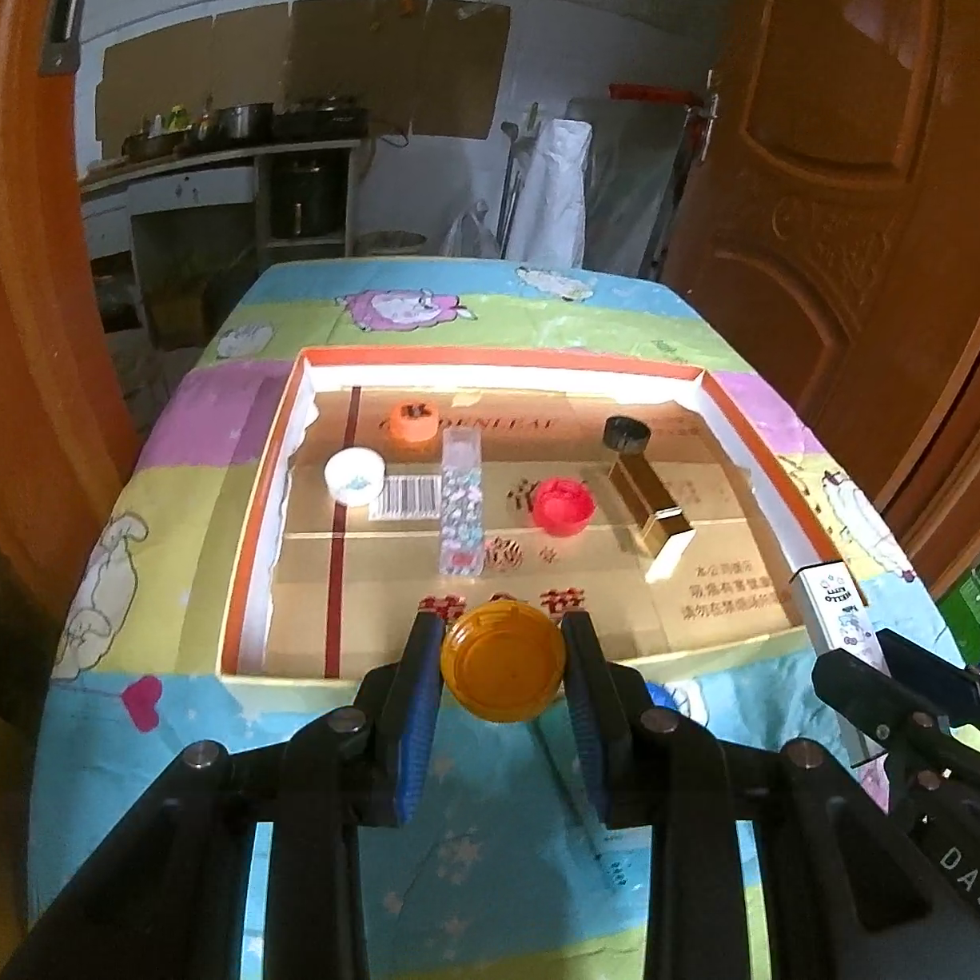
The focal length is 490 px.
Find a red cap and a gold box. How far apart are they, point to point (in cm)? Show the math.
Red cap: at (562, 504), depth ≈ 25.4 cm
Gold box: at (651, 508), depth ≈ 24.8 cm
Difference in the image plane ≈ 4.6 cm
Depth difference = 25.4 - 24.8 = 0.6 cm
Distance = sqrt(difference in the image plane^2 + depth difference^2) = sqrt(4.6^2 + 0.6^2) = 4.6 cm
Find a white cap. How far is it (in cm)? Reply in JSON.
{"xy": [355, 476], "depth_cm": 24.0}
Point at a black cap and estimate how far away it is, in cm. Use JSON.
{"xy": [627, 433], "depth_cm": 30.1}
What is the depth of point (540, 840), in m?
0.147
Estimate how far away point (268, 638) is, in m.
0.188
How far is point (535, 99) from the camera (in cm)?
157.9
